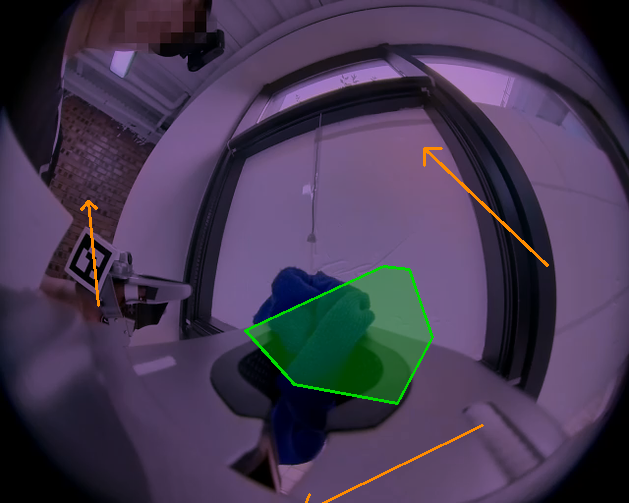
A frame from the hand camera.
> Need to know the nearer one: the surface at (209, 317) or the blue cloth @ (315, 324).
the blue cloth @ (315, 324)
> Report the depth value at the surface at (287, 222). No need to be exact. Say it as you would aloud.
forty-two centimetres
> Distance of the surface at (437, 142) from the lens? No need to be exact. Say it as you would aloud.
twenty-nine centimetres
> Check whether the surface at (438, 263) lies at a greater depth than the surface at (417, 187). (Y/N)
N
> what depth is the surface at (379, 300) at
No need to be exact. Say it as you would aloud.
twenty-eight centimetres
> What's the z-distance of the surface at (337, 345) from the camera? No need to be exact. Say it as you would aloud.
seven centimetres
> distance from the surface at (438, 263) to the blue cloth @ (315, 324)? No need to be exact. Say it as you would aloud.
thirty centimetres
